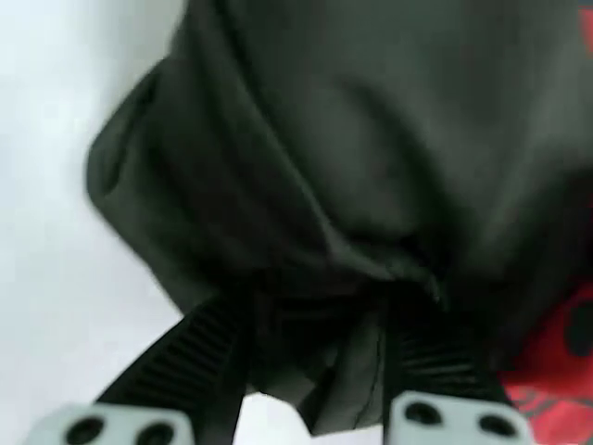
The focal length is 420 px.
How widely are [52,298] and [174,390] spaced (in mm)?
139

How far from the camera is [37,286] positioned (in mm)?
192

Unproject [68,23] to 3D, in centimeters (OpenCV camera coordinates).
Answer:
(-9.4, -8.2, 17.2)

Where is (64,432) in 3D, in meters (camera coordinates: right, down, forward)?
(-0.038, 0.035, 0.069)

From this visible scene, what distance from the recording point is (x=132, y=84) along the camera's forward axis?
172 millimetres

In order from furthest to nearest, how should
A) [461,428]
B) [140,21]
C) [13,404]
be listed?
[13,404]
[140,21]
[461,428]

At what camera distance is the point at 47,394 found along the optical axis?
0.644 ft

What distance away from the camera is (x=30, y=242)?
188mm

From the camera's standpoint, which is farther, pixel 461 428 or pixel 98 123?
pixel 98 123

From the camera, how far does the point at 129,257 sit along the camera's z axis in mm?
185

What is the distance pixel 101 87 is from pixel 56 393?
14.1cm

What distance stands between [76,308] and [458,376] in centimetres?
17.0

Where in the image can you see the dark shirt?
[352,167]

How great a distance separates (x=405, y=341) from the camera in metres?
0.10

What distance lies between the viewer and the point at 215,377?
0.09 meters

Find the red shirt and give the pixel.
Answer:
[556,380]

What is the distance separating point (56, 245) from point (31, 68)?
0.08 m

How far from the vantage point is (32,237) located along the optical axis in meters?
0.19

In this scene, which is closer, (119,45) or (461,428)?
(461,428)
